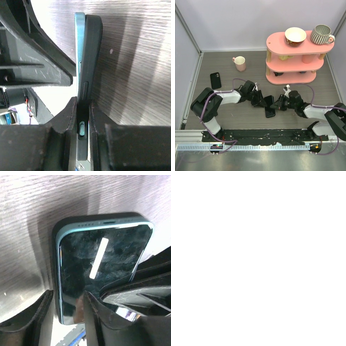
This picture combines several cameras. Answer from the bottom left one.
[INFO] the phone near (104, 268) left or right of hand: right
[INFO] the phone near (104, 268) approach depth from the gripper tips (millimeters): 8
